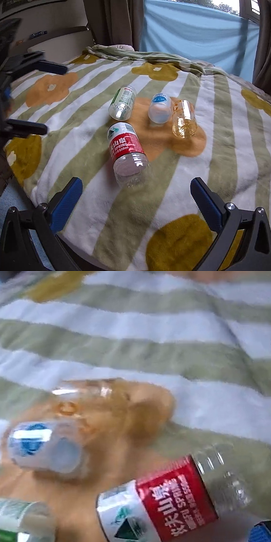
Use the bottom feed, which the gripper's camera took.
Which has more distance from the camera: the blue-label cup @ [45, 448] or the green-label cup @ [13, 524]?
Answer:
My answer is the blue-label cup.
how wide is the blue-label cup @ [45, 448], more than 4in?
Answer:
nope
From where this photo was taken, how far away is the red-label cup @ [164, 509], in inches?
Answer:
The camera is 8.9in from the red-label cup @ [164, 509].
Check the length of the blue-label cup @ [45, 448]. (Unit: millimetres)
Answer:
Best guess, 91mm.
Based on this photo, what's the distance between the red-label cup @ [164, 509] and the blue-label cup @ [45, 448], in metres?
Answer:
They're about 0.155m apart.
